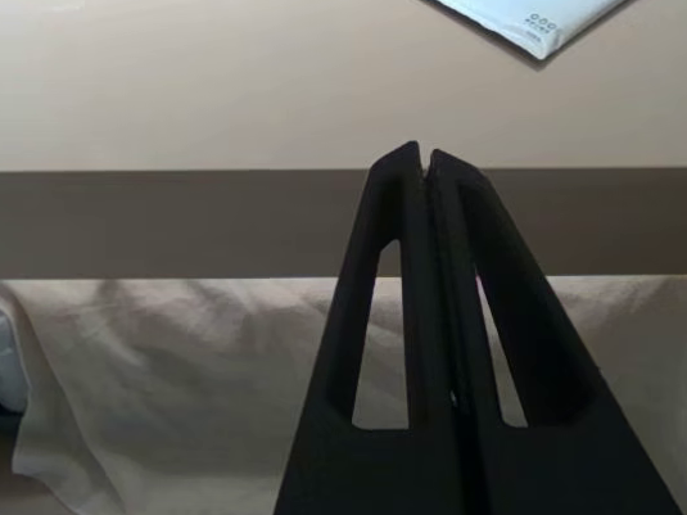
- i need the depth for the point at (86, 229)
Answer in metres. Format: JSON
- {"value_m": 0.438}
- Is the point at (57, 256) less than 0.24 m away from where the picture was taken? Format: JSON
- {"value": false}
- Taking depth into account, what's the distance between the point at (86, 229) and the point at (537, 68)? Answer in metres. Format: JSON
- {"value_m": 0.255}
- Depth reading at the point at (239, 129)? Answer in metres. Format: JSON
- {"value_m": 0.418}
- Checking: how far is the point at (568, 40) from my camera right now? Answer in metres. Format: JSON
- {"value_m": 0.455}
- distance from camera to the point at (570, 229)? Answer in metres. Format: JSON
- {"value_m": 0.433}
- What's the 3D distance the point at (570, 229) to the point at (239, 129)? Answer in metres. Format: JSON
- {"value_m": 0.179}
